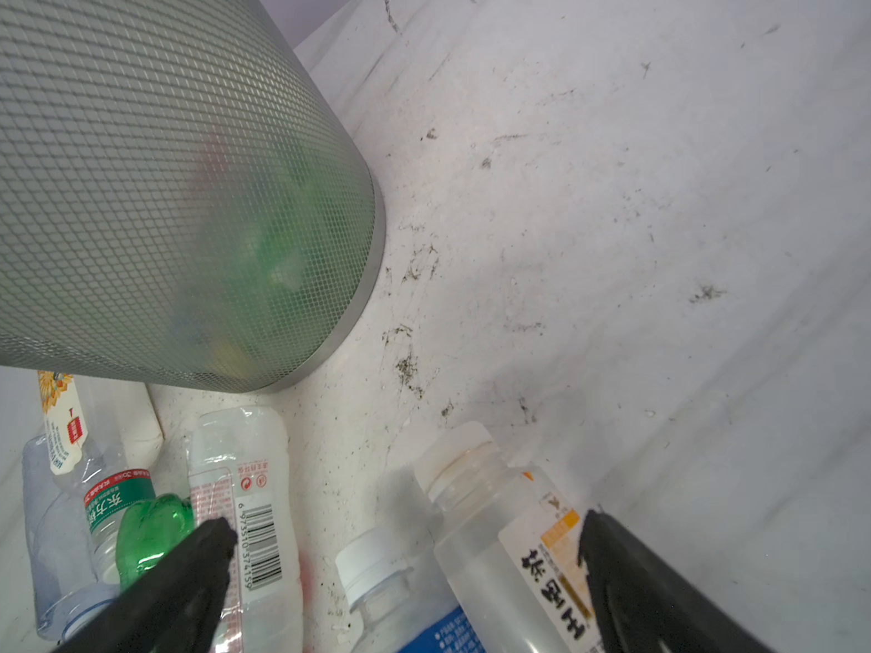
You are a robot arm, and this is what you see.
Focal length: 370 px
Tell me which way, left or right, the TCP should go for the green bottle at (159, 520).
Left
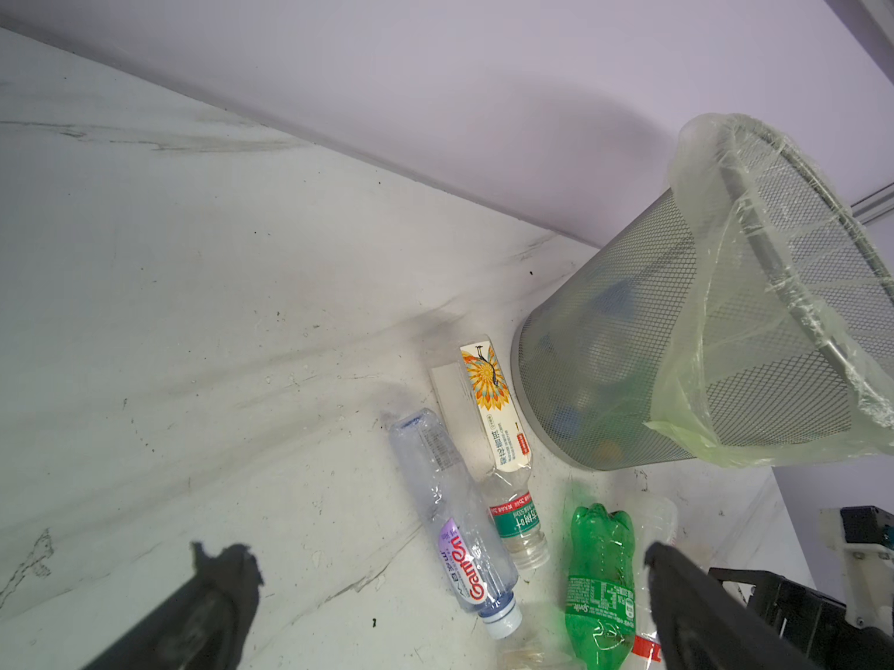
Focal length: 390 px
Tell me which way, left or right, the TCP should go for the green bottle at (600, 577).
Right
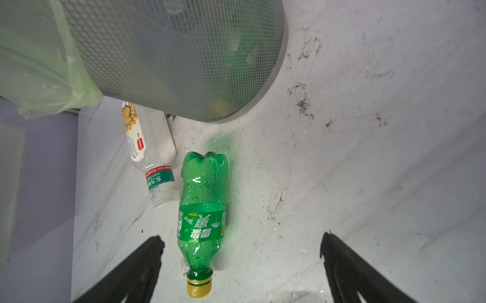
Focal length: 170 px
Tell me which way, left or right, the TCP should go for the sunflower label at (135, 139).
Left
